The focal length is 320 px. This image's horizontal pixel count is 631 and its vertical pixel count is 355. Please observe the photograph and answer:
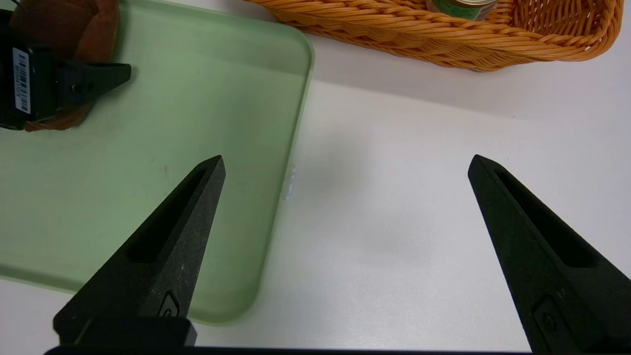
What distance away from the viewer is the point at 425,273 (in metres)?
0.271

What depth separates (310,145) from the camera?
291 millimetres

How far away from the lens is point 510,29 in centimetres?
21.5

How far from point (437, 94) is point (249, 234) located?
216 mm

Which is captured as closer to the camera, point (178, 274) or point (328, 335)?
point (178, 274)

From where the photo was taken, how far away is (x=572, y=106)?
304 millimetres

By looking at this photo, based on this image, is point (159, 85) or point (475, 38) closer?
point (475, 38)

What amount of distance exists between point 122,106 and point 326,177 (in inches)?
7.82

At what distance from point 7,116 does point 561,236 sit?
0.328m

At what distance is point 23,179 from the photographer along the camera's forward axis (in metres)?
0.277

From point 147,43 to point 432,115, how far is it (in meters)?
0.280

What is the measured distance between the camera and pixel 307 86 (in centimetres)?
29.4

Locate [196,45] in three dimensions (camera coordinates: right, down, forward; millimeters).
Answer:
(-116, -129, 305)

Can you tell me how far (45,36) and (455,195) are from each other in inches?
13.89

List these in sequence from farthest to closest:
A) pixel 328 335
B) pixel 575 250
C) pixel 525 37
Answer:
pixel 328 335, pixel 525 37, pixel 575 250

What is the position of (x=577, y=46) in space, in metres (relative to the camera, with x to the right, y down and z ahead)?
(0.176, -0.091, 0.216)

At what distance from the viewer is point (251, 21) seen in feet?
0.992

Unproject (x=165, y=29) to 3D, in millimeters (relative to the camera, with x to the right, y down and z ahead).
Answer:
(-148, -145, 307)

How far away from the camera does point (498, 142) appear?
0.968ft

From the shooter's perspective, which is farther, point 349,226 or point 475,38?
point 349,226

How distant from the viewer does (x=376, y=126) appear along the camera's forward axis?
29.6 cm

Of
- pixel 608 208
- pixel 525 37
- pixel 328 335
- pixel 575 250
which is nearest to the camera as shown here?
pixel 575 250

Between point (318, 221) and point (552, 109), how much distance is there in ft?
0.814
